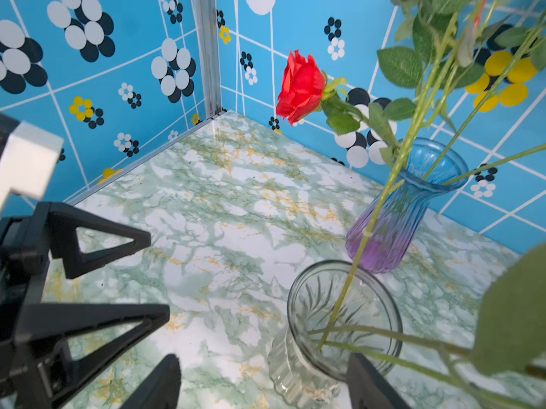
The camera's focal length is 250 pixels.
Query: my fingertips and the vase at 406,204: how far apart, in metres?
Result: 0.358
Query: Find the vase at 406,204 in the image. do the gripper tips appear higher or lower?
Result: lower
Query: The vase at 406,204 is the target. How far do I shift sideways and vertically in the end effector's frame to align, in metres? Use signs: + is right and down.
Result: [0.214, 0.056]
